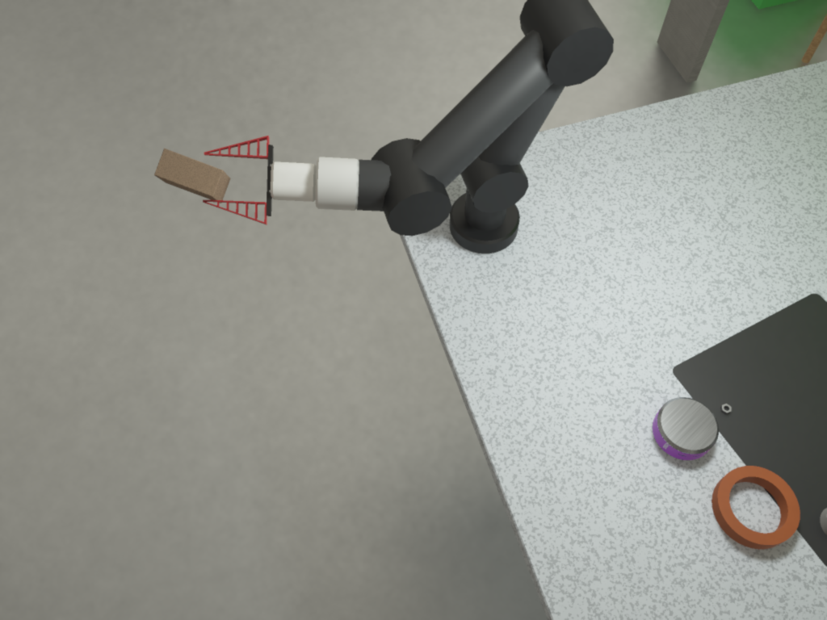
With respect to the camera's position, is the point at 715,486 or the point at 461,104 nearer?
the point at 461,104

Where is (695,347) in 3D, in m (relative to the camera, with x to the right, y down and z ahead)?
(0.435, 0.058, 1.123)

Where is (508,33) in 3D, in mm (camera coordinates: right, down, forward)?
(358, -1043, 2752)

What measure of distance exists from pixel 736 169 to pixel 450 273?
56.4cm

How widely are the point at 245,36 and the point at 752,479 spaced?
2.428m

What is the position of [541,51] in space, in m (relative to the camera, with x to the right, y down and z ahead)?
(0.160, -0.323, 0.911)

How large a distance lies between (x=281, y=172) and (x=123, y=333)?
1.352 meters

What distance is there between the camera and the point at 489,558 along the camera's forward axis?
1.771m

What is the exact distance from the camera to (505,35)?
9.006 feet

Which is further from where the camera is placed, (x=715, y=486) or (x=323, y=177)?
(x=715, y=486)

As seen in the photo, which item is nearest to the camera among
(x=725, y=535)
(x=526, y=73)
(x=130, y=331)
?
(x=526, y=73)

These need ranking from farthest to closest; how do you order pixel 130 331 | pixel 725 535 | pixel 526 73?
pixel 130 331
pixel 725 535
pixel 526 73

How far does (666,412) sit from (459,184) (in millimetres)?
531

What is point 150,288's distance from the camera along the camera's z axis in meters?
2.181

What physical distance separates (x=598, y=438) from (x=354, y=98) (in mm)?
1859

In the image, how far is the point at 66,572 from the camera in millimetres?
1764

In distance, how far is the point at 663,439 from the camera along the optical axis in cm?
101.8

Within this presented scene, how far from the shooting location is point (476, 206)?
110.8 cm

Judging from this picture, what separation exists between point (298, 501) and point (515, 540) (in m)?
0.551

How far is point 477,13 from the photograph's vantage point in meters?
2.814

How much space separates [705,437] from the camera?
1012 mm

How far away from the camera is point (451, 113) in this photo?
37.46 inches
